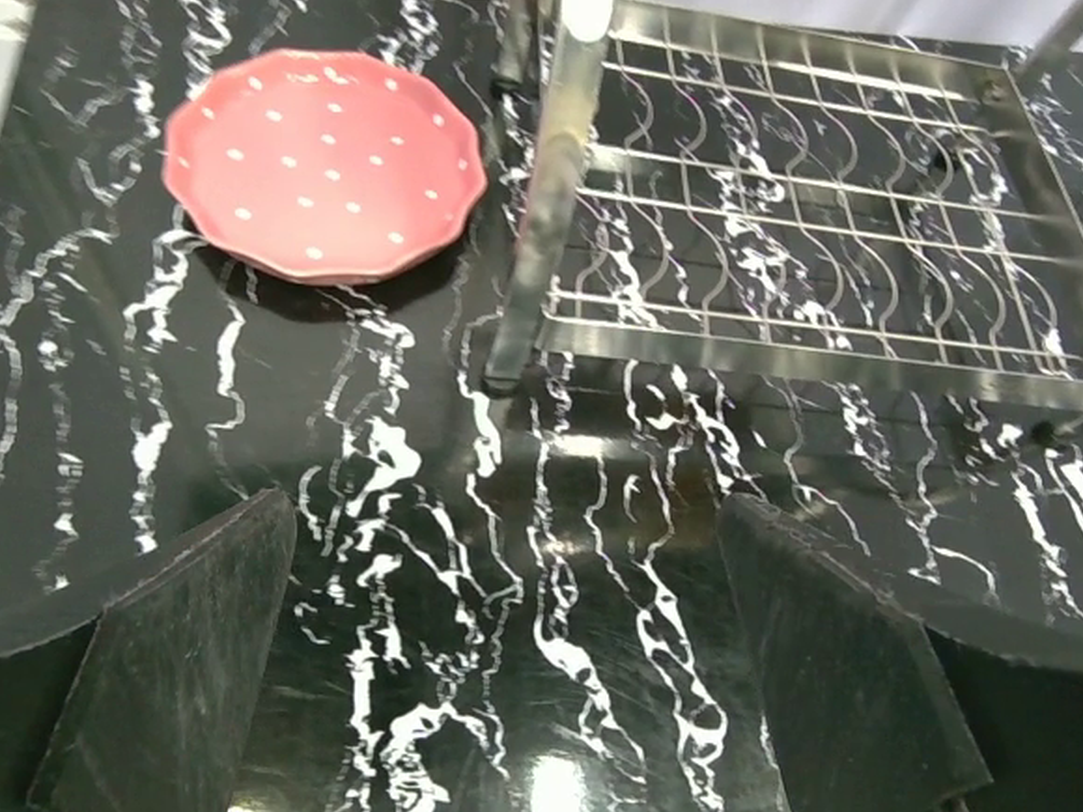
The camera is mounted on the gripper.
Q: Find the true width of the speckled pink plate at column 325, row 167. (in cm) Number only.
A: 19.5
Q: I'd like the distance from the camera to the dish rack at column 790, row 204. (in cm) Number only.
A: 54.7
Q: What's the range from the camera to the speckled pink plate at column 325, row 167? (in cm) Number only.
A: 47.2
